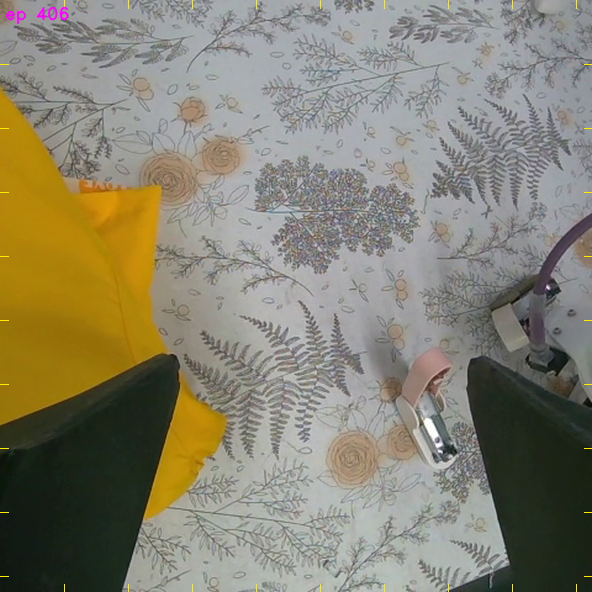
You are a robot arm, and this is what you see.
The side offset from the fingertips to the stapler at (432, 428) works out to 3 inches to the right.
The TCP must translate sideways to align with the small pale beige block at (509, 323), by 6 inches to the right.
